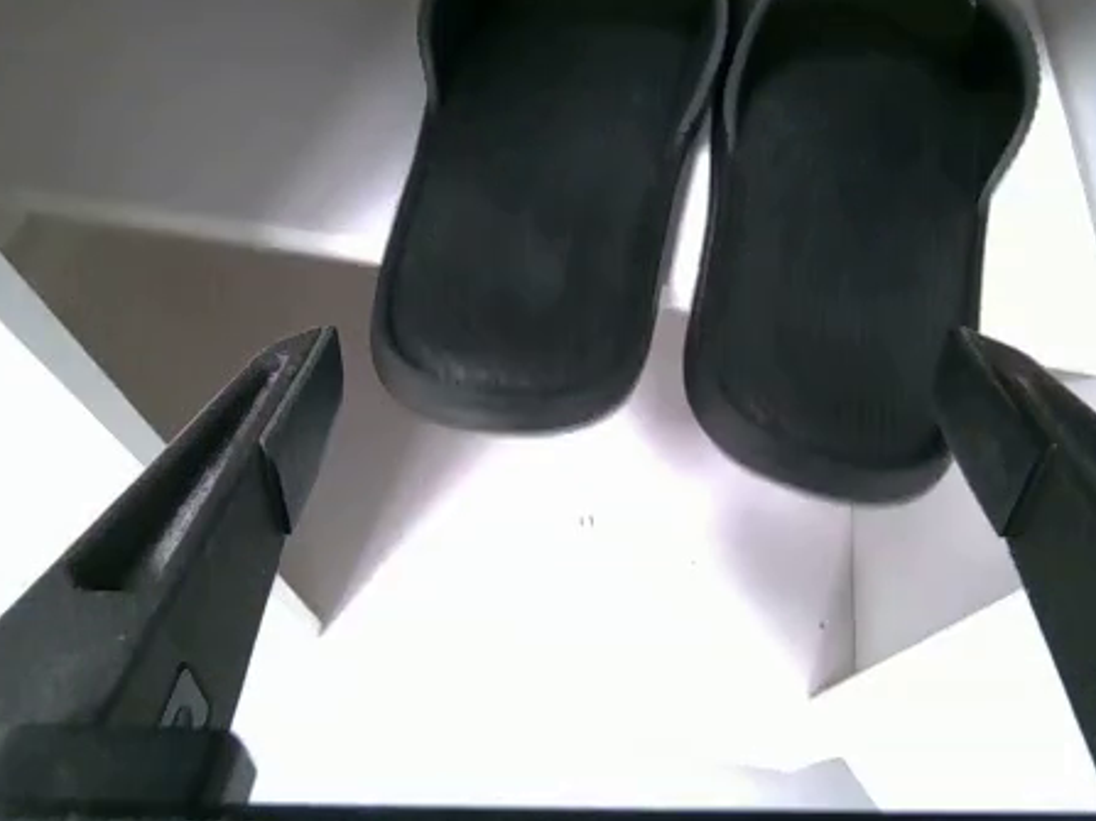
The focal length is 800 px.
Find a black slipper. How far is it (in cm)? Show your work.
Location: (883, 67)
Endpoints: (715, 198), (981, 239)
Size in pixels = √((981 − 715)² + (239 − 198)²) = 269 px
True size ≈ 8.0 cm
Depth = focal length × true size ÷ size in pixels = 800 × 8.0 ÷ 269 = 23.8 cm
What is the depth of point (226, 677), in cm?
9.0
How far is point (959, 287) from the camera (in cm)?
22.9
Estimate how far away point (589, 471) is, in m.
0.43
